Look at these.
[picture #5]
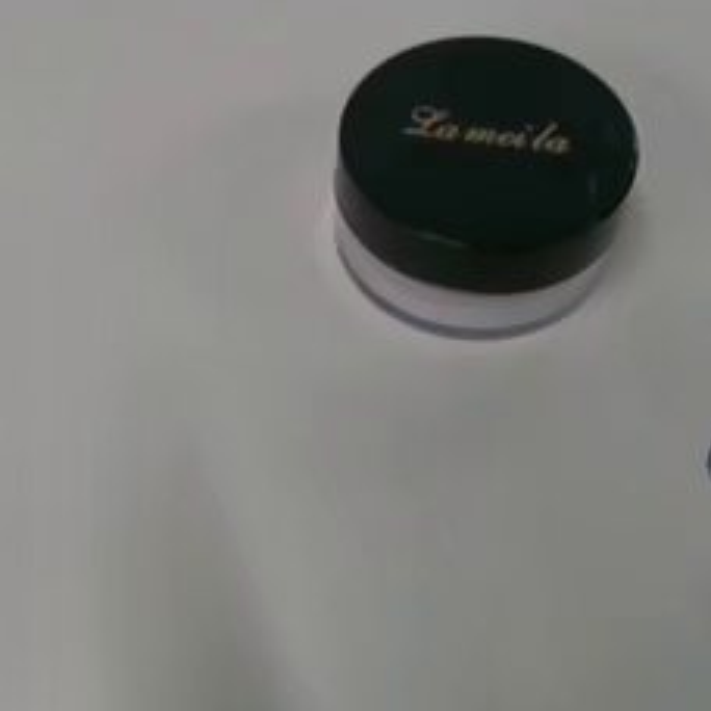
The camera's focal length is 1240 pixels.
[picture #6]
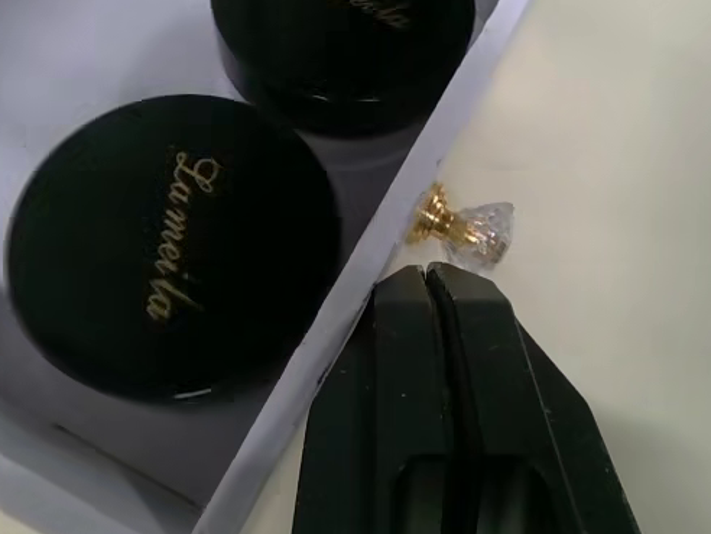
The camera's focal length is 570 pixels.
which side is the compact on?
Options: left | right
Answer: left
